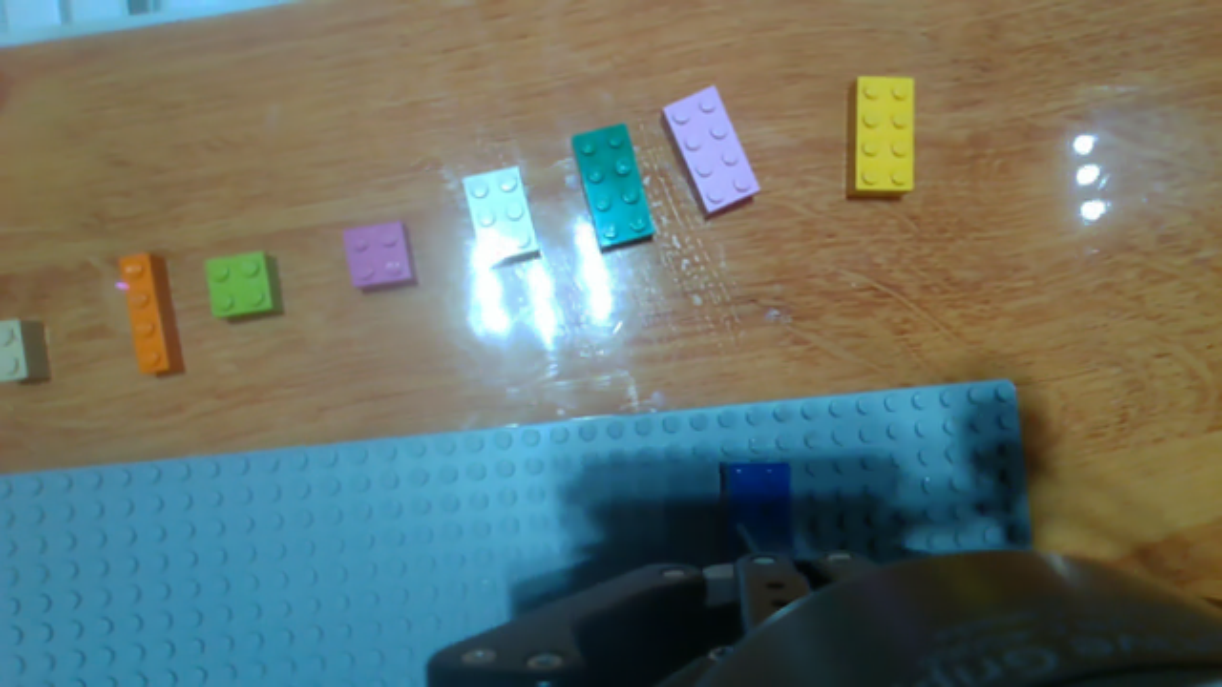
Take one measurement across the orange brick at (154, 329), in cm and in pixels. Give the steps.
Physical size ≈ 3.2 cm
Endpoints: (140, 254), (162, 372)
Size in pixels = √((162 - 140)² + (372 - 254)²) = 120 px
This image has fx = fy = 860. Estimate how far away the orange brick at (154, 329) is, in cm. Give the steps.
Depth = focal length · physical size / size in pixels = 860 · 3.2 / 120 = 22.9 cm
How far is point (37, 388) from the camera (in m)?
0.24
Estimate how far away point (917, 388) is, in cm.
24.8
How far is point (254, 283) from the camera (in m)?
0.23
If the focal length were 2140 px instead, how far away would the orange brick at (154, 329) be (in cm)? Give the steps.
Depth = focal length · physical size / size in pixels = 2140 · 3.2 / 120 = 57.1 cm
